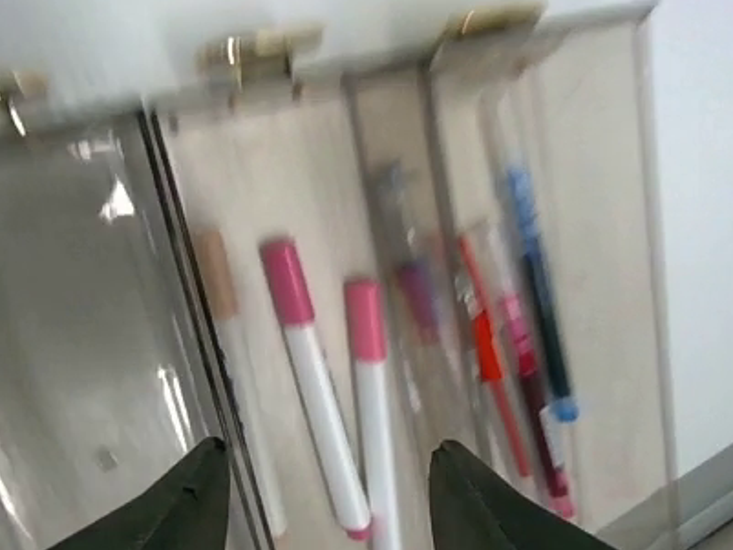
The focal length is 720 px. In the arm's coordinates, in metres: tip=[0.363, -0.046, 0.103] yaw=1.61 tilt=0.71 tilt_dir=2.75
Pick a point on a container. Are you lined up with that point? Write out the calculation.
Container: at (19, 331)
Spot straight below the gripper: (215, 347)
Gap right in the picture ≈ -0.066 m
Gap up in the picture ≈ 0.011 m
Picture right, in the arm's axes = (cos(yaw), sin(yaw)) = (cos(1.61), sin(1.61)) = (-0.039, 0.999)
Picture up, in the arm's axes = (-sin(yaw), cos(yaw)) = (-0.999, -0.039)
Move = gap right × picture right + gap up × picture up = -0.066 × (-0.039, 0.999) + 0.011 × (-0.999, -0.039) = (-0.008, -0.066) m
New position = tip + move = (0.363, -0.046) + (-0.008, -0.066) = (0.355, -0.112) m
Distance to move = √((-0.008)² + (-0.066)²) = 0.066 m
Lined up (within 0.02 m)? 0.066 ≥ 0.02, so no
